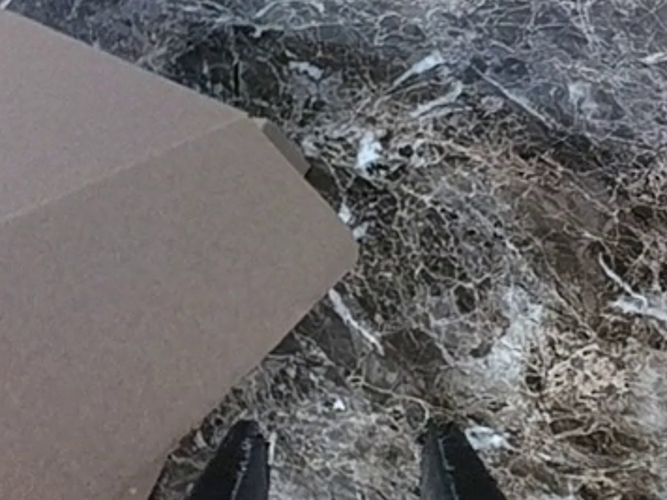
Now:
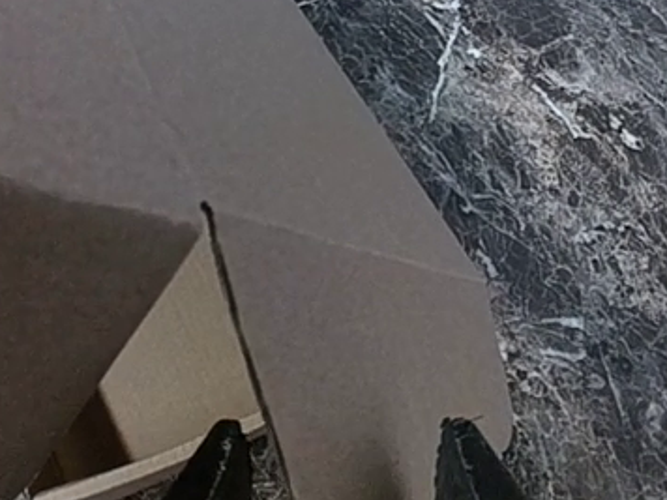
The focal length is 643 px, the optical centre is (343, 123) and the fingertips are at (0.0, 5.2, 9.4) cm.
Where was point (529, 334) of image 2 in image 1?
[389, 106]
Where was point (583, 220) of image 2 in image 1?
out of view
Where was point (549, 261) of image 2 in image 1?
[367, 20]
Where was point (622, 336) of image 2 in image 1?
[492, 38]
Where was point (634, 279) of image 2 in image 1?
out of view
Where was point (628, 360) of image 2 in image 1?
[514, 58]
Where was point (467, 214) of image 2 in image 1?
[260, 37]
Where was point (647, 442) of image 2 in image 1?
[591, 130]
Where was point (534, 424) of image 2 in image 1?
[451, 191]
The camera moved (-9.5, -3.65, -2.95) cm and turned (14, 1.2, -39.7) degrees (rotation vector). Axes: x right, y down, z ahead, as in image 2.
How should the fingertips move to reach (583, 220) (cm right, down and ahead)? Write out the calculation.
Same point in image 1: out of view, so can't triangulate
Estimated depth ~ 32.4 cm
Right of the camera ~ 12.8 cm
Down from the camera ~ 5.2 cm
Offset = (right, down, depth) - fingertips = (12.8, 5.2, 32.4) - (0.0, 5.2, 9.4) = (12.8, 0.0, 23.0) cm
Between the fingers? no
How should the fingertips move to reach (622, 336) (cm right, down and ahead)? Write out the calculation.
Same point in image 1: (492, 38)
Lens distortion: too large to triangulate
Estimated depth ~ 28.8 cm
Right of the camera ~ 13.9 cm
Down from the camera ~ 10.6 cm
Offset = (right, down, depth) - fingertips = (13.9, 10.6, 28.8) - (0.0, 5.2, 9.4) = (13.9, 5.4, 19.4) cm
Between the fingers? no
